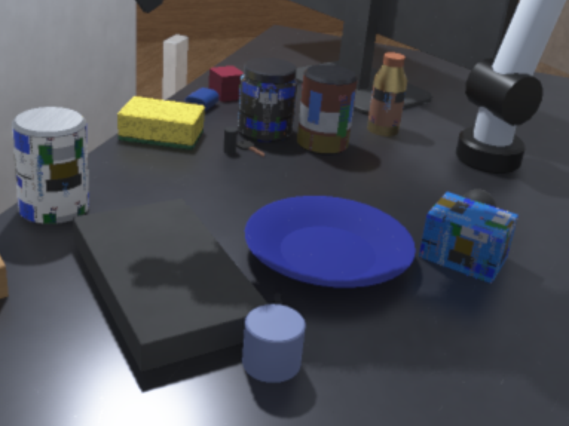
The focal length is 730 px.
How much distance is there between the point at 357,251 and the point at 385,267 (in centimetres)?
4.7

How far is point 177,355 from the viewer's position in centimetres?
62.6

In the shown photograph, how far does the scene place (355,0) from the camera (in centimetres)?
118.1

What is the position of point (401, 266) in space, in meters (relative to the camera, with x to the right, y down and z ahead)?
(0.120, 0.054, 0.749)

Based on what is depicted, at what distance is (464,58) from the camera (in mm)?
1076

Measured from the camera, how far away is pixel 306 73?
0.98 metres

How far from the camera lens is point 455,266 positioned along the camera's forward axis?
0.79 metres

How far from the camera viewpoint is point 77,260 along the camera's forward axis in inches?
29.37

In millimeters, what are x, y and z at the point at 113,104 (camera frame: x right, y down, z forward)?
(-394, -251, 1694)

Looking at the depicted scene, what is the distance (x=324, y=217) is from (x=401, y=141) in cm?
29.0

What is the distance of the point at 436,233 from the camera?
2.564 feet

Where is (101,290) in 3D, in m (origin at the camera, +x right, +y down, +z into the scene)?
(-0.170, 0.071, 0.696)

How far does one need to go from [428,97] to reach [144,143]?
0.51 metres

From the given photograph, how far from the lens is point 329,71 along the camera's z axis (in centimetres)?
99.0

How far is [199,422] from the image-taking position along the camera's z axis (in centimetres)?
57.4
